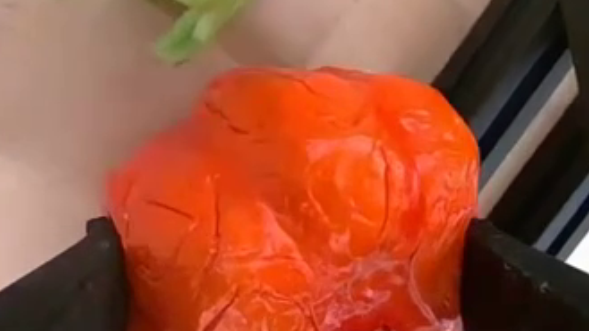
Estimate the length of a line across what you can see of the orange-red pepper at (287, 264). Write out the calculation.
True size ≈ 5.6 cm
Opposite edges: (128, 264), (459, 264)
Apparent size = 459 − 128 = 331 px
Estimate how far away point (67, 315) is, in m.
0.07
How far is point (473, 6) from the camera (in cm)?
16.1
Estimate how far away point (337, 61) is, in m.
0.15
